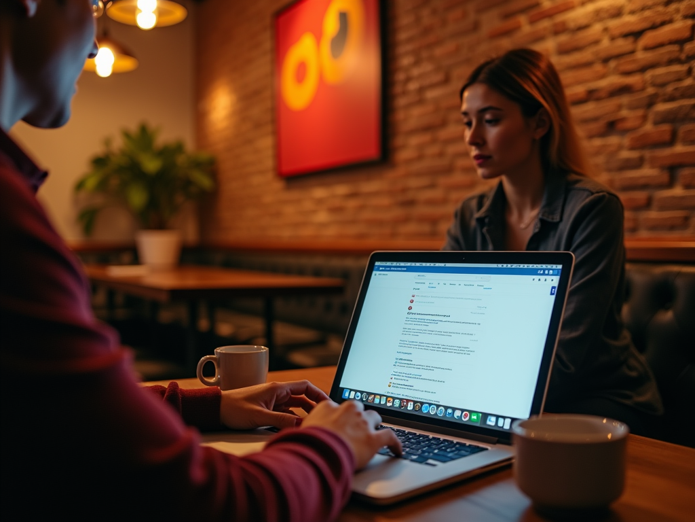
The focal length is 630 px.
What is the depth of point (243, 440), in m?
0.84
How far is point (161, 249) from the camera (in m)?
4.52
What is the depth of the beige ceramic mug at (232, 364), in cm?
102.9
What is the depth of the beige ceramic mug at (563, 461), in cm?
57.5
